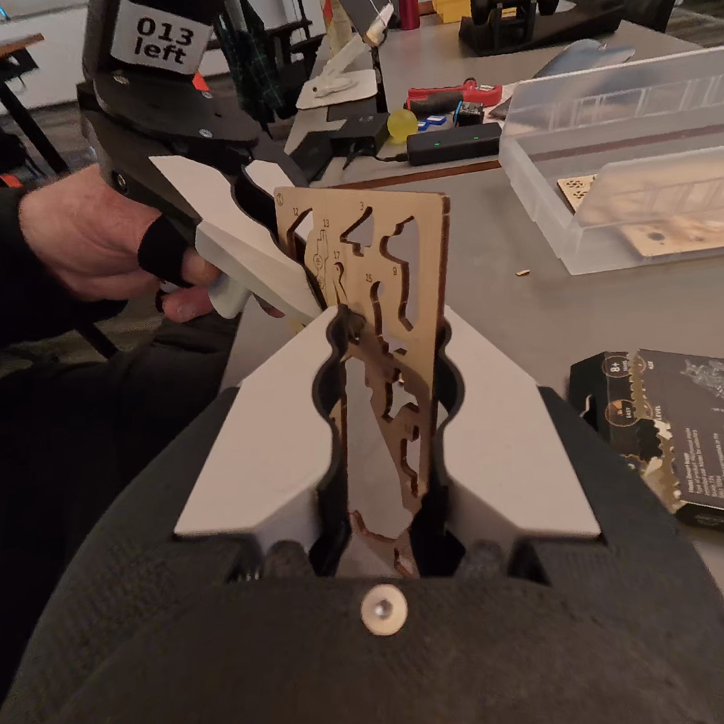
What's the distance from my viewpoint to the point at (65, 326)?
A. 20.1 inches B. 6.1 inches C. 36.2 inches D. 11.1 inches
D. 11.1 inches
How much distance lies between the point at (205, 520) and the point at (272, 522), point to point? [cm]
1.1 centimetres
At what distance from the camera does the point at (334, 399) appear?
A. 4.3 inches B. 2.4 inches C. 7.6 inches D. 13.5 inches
A. 4.3 inches
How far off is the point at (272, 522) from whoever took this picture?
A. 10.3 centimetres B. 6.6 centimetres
B. 6.6 centimetres
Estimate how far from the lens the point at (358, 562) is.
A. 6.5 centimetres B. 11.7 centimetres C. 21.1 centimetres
C. 21.1 centimetres
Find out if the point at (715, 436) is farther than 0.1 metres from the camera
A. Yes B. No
A. Yes
